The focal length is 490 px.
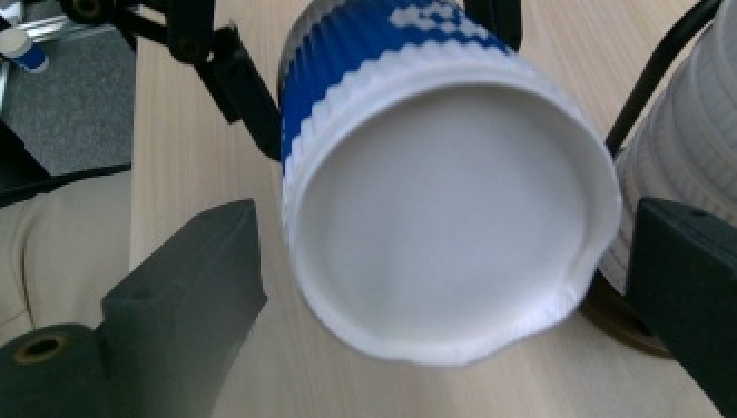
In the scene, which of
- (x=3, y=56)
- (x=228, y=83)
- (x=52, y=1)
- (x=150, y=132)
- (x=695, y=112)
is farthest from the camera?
(x=52, y=1)

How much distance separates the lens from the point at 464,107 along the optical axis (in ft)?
0.201

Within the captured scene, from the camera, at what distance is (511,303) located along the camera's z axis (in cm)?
7.7

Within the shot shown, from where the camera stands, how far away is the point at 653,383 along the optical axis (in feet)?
0.682

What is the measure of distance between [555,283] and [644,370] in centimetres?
17.5

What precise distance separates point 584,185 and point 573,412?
0.178 metres

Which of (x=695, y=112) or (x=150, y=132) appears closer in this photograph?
(x=695, y=112)

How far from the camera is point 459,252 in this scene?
0.073 m

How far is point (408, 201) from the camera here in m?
0.069

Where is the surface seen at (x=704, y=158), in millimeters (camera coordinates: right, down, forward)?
(96, -14, 132)

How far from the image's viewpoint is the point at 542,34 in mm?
297

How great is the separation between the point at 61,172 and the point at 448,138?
1.240 meters

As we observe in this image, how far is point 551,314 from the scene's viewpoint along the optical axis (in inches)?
2.93

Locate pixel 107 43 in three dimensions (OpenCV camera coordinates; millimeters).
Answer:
(-652, -418, 1241)

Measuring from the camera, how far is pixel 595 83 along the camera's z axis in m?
0.276

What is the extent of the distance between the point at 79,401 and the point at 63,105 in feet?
4.365

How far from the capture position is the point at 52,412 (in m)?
0.067

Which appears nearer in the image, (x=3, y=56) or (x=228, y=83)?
(x=228, y=83)

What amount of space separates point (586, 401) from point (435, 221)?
0.183m

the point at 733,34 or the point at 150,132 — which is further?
the point at 150,132

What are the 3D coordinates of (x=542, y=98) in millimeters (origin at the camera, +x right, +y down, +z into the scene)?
(22, -14, 59)

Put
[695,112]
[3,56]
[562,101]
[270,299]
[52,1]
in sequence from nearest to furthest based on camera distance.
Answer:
[562,101]
[695,112]
[270,299]
[3,56]
[52,1]

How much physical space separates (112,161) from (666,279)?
1.177m
